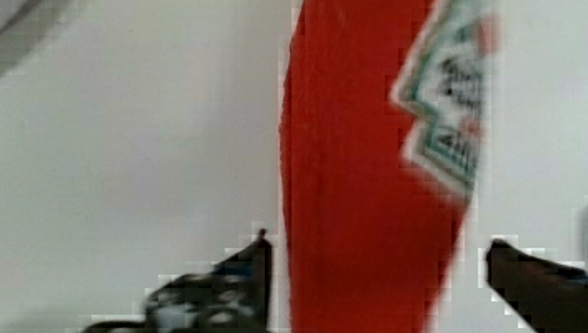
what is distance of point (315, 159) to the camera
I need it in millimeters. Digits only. 172
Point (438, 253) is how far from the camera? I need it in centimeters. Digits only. 17.7
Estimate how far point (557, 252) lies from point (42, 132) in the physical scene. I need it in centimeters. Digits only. 22.4
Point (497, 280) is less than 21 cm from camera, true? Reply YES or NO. YES
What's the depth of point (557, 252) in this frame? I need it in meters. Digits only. 0.224
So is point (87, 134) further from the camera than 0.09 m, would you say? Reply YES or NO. YES
